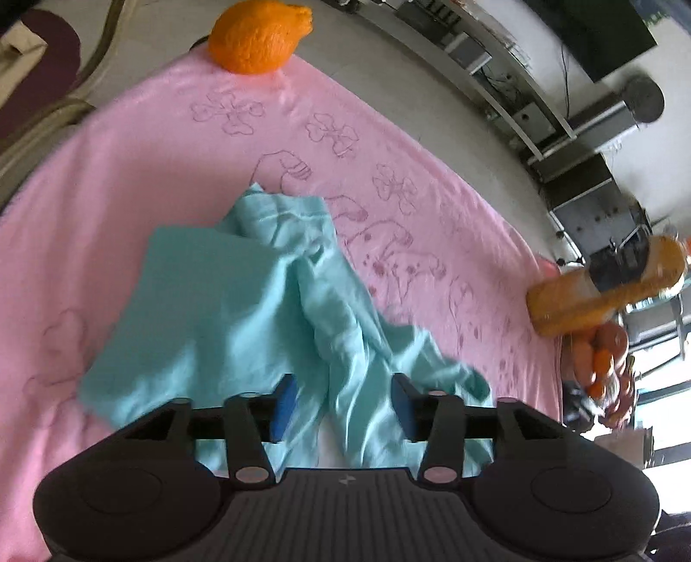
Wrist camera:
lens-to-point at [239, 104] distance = 0.261 m.
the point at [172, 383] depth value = 0.159 m.
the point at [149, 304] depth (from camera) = 0.171 m.
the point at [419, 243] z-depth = 0.336 m.
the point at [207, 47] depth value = 0.258 m.
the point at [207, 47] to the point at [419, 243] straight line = 0.348 m.
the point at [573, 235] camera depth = 1.889 m.
